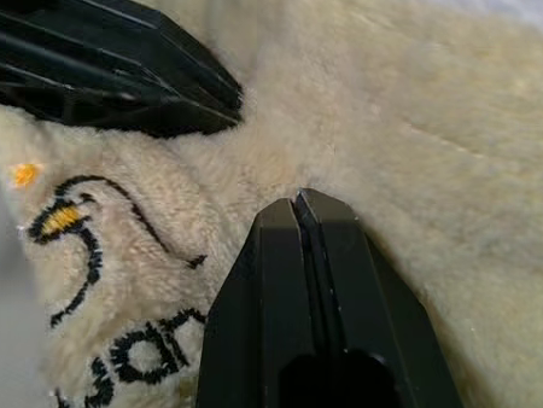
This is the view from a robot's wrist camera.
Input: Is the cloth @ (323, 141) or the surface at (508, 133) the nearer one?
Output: the surface at (508, 133)
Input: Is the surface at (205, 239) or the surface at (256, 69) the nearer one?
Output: the surface at (205, 239)
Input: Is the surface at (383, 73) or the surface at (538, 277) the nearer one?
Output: the surface at (538, 277)
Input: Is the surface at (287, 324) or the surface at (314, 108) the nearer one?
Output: the surface at (287, 324)
